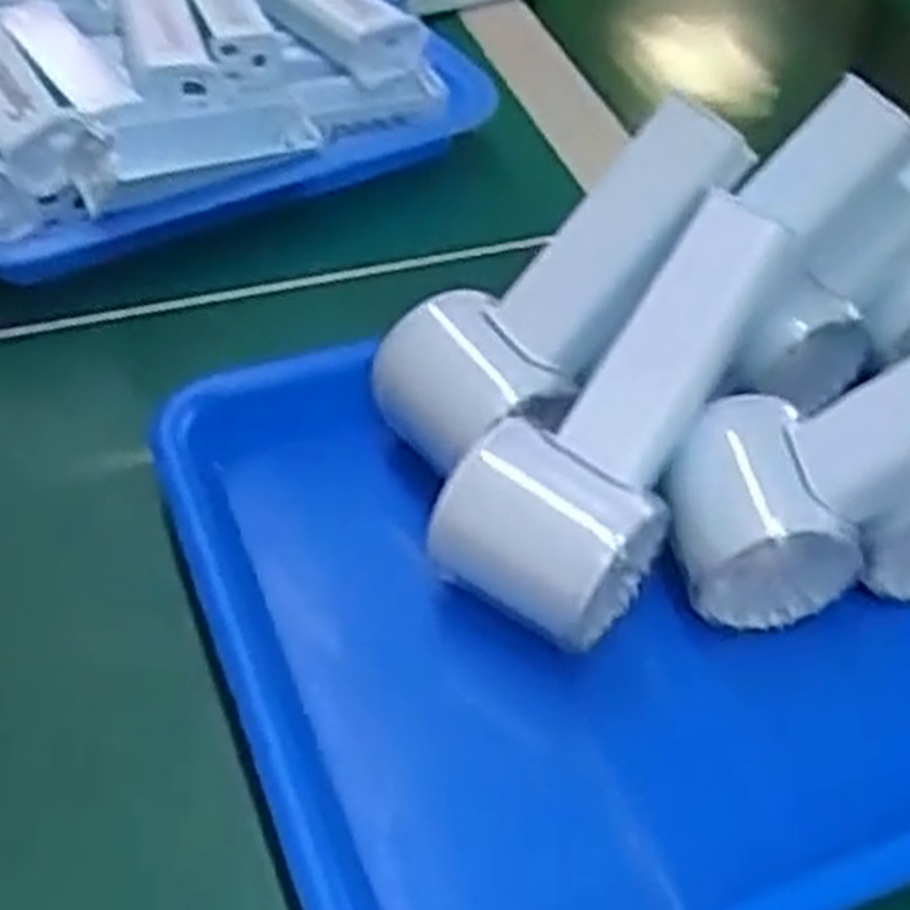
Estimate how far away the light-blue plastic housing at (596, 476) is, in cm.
39.7
